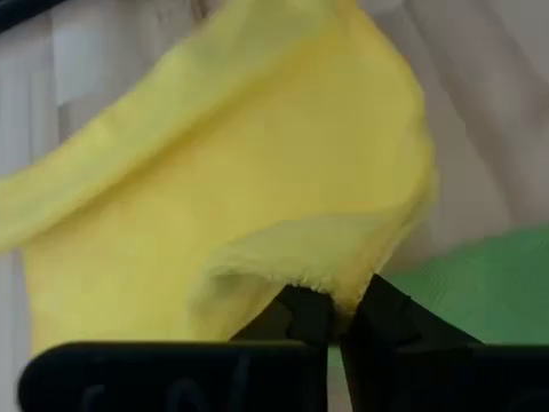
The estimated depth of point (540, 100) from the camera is 20 centimeters.
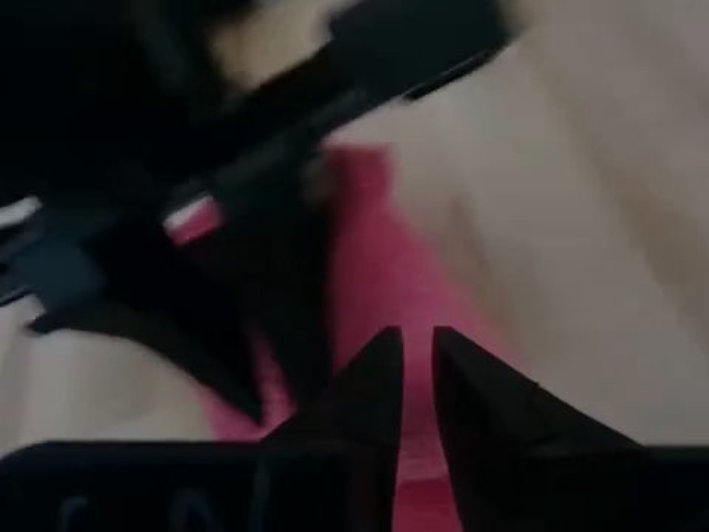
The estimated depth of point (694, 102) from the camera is 16 centimeters.
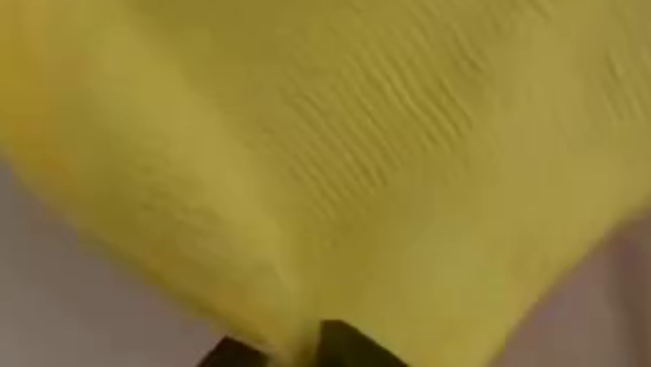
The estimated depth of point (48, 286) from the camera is 12 centimeters.
